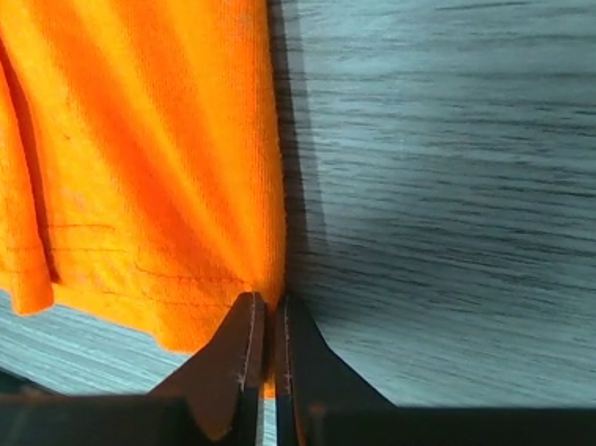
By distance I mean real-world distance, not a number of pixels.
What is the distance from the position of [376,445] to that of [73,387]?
23.3cm

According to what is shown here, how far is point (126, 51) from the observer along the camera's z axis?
132 millimetres

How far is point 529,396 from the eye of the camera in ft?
0.409

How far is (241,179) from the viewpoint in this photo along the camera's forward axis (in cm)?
13.0

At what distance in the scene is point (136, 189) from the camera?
145 millimetres

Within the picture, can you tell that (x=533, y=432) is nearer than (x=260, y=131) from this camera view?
Yes

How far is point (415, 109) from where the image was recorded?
0.368ft

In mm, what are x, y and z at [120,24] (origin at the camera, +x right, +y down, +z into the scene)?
(-38, -42, 130)

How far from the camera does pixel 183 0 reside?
12.1 cm

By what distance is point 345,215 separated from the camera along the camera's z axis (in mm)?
131

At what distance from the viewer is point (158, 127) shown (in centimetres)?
13.6

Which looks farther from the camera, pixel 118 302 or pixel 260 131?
pixel 118 302

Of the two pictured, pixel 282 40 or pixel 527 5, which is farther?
pixel 282 40

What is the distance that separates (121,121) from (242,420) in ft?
0.295

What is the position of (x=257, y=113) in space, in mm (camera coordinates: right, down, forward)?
(-8, -22, 122)

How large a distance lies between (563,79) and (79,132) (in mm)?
108

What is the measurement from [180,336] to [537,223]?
9.0 cm

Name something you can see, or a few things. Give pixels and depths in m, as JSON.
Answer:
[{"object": "orange t-shirt", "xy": [95, 66], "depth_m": 0.141}]
